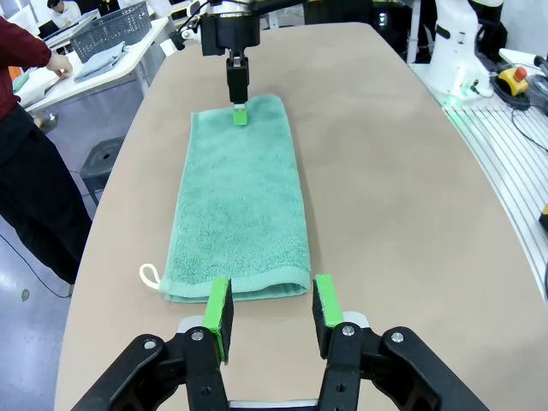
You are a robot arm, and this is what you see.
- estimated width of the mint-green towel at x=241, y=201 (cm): 17.3
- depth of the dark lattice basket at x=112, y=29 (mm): 895
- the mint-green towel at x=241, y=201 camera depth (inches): 16.0
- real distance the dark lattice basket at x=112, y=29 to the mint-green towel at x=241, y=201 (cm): 98.1
